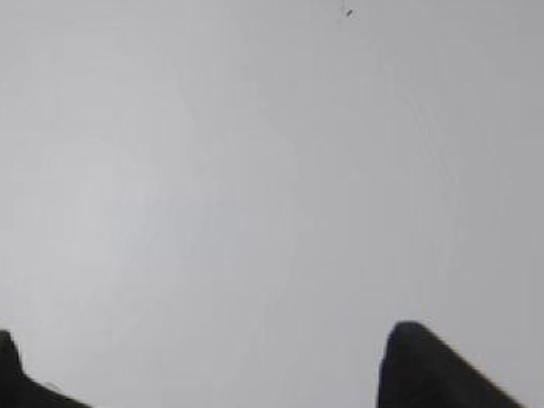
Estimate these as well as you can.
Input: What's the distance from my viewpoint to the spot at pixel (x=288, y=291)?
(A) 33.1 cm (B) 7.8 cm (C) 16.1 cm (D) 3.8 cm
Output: A
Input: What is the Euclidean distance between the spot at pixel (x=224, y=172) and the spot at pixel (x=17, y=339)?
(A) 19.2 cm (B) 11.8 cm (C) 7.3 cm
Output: B
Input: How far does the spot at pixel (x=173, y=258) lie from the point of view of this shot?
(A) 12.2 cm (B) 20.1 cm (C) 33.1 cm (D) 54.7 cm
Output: C
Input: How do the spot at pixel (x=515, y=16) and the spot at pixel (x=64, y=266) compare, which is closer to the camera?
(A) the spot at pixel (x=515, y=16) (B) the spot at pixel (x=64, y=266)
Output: B
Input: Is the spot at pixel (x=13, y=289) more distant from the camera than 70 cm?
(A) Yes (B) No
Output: B
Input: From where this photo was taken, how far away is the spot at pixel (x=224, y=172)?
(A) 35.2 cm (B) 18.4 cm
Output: A
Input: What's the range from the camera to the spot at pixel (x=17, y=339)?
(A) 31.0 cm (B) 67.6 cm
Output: A
